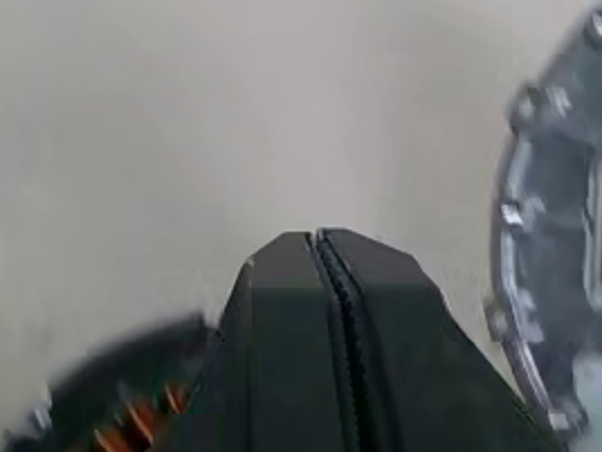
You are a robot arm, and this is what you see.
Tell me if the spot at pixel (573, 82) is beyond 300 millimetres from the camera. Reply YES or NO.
NO
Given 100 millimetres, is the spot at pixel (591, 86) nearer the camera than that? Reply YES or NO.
NO
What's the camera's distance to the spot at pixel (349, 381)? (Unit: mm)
Approx. 71 millimetres
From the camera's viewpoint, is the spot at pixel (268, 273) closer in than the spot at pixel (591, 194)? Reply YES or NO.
YES
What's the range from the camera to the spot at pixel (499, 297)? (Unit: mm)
Approx. 149 millimetres
